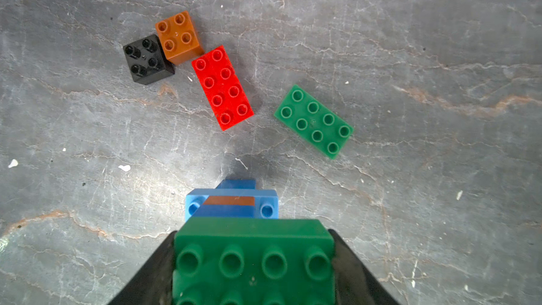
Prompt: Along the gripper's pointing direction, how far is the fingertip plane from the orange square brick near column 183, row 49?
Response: Approximately 4.8 inches

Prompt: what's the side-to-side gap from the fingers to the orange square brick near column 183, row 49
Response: Left: 2.5 inches

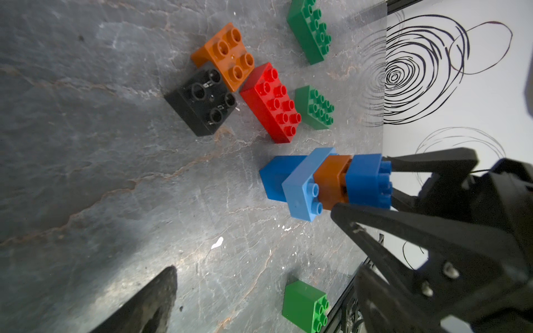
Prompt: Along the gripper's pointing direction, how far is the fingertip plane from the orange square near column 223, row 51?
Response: Approximately 3.2 inches

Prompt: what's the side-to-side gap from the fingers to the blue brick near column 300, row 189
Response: Right: 1.0 inches

